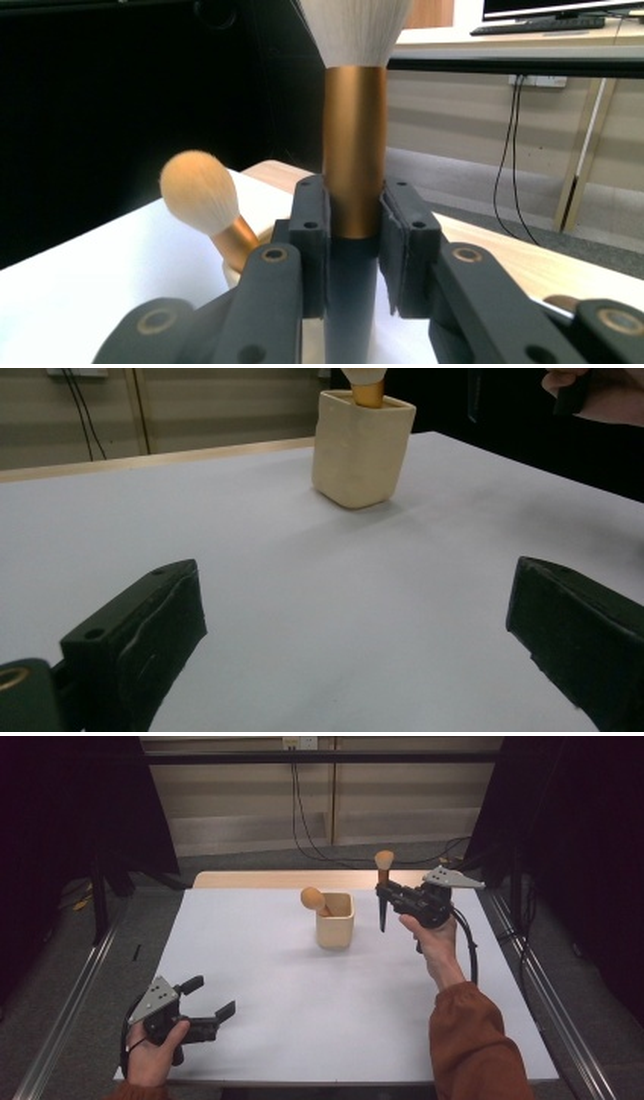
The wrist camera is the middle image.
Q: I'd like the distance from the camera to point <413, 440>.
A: 63.6 cm
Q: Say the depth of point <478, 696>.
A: 19.3 cm
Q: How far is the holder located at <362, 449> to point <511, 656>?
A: 21.6 cm
